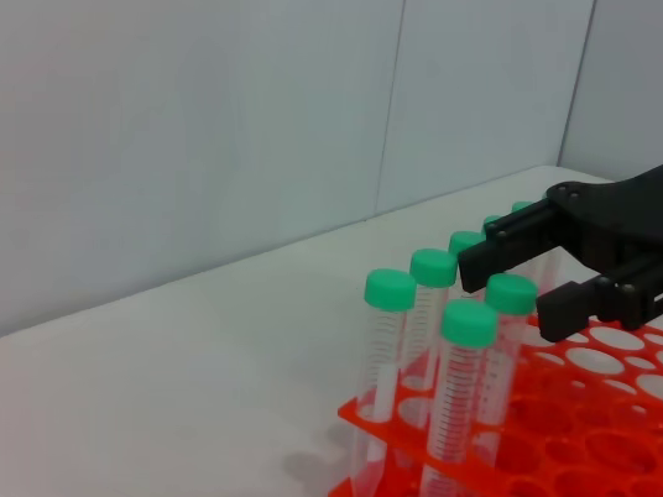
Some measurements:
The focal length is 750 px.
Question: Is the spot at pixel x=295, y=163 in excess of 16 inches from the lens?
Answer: Yes

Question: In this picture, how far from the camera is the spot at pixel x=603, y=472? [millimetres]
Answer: 321

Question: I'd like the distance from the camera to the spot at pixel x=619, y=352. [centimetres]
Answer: 41.9

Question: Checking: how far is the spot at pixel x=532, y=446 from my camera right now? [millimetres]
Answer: 333

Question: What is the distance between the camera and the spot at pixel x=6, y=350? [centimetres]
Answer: 44.8

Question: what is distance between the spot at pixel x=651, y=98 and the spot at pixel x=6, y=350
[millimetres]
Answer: 766

